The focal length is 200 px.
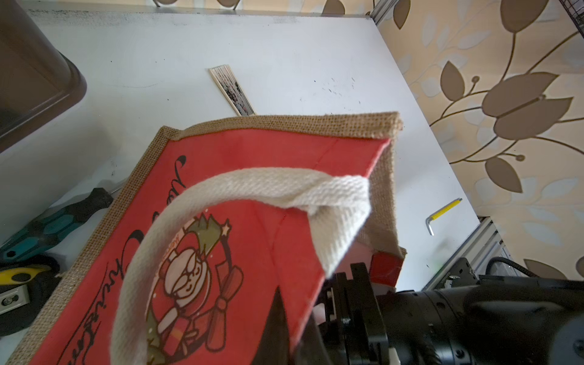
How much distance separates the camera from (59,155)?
26.9 cm

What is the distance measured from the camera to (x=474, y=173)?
62.7 centimetres

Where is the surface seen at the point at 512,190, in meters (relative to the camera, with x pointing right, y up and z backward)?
(0.616, -0.022, -0.566)

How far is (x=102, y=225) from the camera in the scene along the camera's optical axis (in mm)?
215

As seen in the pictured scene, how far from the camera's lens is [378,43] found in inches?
25.82

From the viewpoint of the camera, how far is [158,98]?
13.42 inches

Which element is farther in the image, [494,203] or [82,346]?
[494,203]

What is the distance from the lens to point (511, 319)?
0.124 m

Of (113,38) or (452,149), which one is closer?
(113,38)

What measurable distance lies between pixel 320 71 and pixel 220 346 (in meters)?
0.543

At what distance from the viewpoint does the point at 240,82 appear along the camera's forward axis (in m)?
0.411

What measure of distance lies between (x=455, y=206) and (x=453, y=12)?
0.502m

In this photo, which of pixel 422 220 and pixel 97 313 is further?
pixel 422 220

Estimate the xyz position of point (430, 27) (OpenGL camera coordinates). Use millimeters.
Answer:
(416, 434, -609)

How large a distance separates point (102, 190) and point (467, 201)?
33.43 inches

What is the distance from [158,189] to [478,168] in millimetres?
810

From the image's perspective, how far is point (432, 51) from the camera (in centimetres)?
62.3

